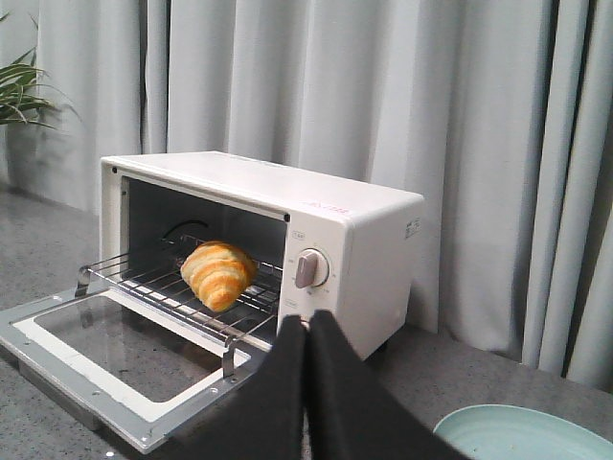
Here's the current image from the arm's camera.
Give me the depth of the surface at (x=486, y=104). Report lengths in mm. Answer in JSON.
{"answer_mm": 623}
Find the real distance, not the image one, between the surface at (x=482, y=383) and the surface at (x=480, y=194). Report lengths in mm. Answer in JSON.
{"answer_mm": 246}
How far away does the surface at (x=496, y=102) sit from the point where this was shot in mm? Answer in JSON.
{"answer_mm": 615}
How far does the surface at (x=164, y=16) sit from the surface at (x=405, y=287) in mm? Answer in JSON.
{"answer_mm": 630}
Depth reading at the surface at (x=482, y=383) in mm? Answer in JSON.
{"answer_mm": 567}
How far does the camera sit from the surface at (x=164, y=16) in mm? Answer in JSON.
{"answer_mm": 831}
